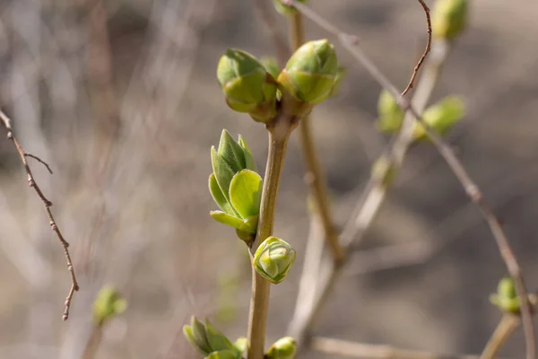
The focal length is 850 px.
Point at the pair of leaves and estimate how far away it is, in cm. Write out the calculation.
Location: (235, 184)
Edges: (227, 131), (241, 231)
Size in the image = √((241 - 227)² + (231 - 131)²) = 101 px
True size ≈ 2.0 cm
Distance from the camera = focal length · true size / size in the image = 850 · 2.0 / 101 = 16.8 cm
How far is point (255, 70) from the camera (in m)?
0.151
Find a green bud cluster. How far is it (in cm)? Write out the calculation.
Location: (278, 83)
Edges: (221, 88), (344, 72)
Size in the image = √((344 - 221)² + (88 - 72)²) = 124 px
True size ≈ 2.2 cm
Distance from the camera = focal length · true size / size in the image = 850 · 2.2 / 124 = 15.1 cm
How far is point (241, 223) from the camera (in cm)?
16.3
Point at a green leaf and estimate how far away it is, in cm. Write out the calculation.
Location: (221, 172)
Edges: (213, 146), (229, 199)
Size in the image = √((229 - 213)² + (199 - 146)²) = 55 px
True size ≈ 1.1 cm
Distance from the camera = focal length · true size / size in the image = 850 · 1.1 / 55 = 17.0 cm
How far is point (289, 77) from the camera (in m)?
0.150
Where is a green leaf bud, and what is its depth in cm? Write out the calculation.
Location: (308, 76)
Edges: (290, 112), (327, 40)
Size in the image = √((327 - 290)² + (112 - 40)²) = 81 px
True size ≈ 1.4 cm
Distance from the camera = focal length · true size / size in the image = 850 · 1.4 / 81 = 14.7 cm
